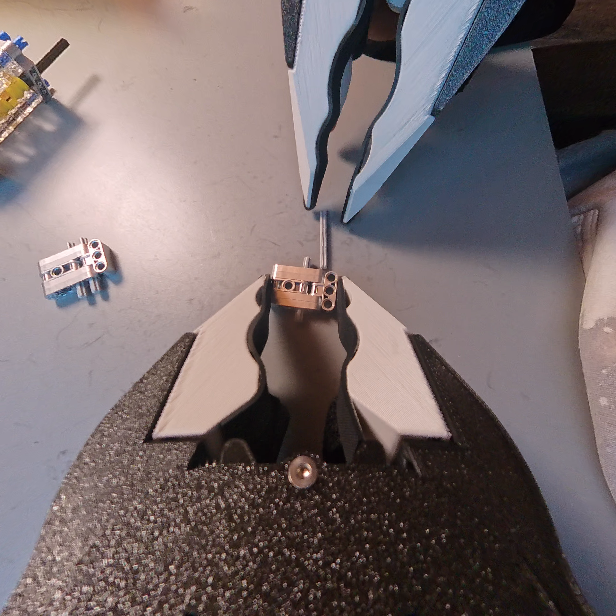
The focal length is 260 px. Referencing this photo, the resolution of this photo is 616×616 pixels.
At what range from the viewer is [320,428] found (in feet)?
0.440

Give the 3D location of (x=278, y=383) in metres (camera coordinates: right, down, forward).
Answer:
(-0.016, 0.041, 0.141)

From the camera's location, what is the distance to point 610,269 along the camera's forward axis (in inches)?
5.22

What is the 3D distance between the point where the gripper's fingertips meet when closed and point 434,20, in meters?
0.120

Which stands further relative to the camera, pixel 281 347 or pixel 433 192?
pixel 433 192

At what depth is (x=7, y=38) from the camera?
0.170 m

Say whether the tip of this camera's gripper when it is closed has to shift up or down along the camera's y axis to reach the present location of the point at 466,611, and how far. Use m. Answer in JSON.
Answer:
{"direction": "down", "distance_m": 0.058}

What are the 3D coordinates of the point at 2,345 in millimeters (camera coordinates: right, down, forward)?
(-176, 21, 149)

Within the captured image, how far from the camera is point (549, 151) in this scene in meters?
0.176

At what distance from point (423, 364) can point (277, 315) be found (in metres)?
0.089

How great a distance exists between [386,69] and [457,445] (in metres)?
0.260

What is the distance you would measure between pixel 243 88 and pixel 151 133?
77mm

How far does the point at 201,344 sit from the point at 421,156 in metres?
0.187

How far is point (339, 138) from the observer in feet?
0.605

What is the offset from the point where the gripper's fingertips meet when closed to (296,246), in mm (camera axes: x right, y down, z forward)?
(-7, -25, 10)

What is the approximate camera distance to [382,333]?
95 millimetres

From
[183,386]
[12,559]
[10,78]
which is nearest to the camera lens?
[183,386]

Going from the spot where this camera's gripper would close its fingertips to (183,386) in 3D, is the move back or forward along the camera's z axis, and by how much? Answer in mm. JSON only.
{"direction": "back", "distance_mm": 78}

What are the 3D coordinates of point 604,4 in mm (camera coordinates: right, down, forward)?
(1372, -1405, 1197)

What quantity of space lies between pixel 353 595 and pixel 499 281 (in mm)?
167

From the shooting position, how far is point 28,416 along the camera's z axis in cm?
13.8

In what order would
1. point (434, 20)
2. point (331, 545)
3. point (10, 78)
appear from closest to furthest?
point (331, 545), point (434, 20), point (10, 78)

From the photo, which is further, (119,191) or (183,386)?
(119,191)

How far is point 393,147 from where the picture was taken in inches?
4.93

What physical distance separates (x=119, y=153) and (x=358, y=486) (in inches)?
9.68

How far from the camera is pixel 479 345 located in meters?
0.143
